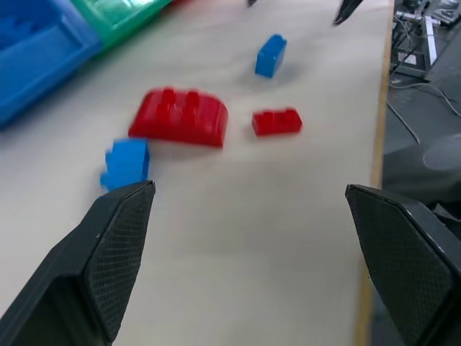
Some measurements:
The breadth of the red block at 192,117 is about 3.4 cm.
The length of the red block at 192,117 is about 5.9 cm.
